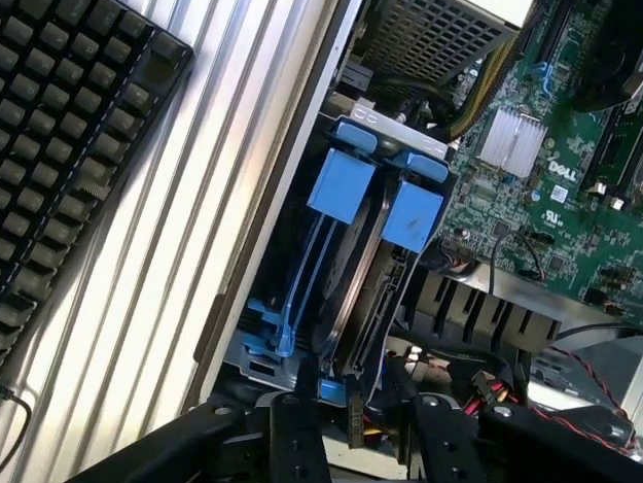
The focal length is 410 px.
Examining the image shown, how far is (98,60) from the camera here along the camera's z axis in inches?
10.56

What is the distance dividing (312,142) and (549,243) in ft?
0.812

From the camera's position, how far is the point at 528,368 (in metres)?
0.255

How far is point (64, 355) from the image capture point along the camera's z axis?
322 mm

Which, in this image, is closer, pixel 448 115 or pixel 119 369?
pixel 448 115

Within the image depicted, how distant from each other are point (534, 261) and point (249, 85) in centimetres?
27.1

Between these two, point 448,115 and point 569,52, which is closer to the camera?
point 448,115

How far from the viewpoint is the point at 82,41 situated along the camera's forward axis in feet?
0.866

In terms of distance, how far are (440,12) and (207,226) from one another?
8.83 inches

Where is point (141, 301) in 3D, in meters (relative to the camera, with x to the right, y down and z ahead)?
(-0.145, 0.048, 0.325)

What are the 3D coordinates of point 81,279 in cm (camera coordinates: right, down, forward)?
(-18.9, 3.0, 31.7)

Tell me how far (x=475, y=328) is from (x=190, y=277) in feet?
0.711

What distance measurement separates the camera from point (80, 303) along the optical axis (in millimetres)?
319

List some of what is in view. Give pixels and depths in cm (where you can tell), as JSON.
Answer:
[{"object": "red wires", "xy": [497, 386]}, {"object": "blue cage", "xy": [258, 313], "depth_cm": 20.2}, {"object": "disk", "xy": [352, 265], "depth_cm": 18.9}]

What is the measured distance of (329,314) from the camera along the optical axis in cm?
19.7

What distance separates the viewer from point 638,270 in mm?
349

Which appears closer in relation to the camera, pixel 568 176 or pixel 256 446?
pixel 256 446

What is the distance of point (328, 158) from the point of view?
0.546 feet
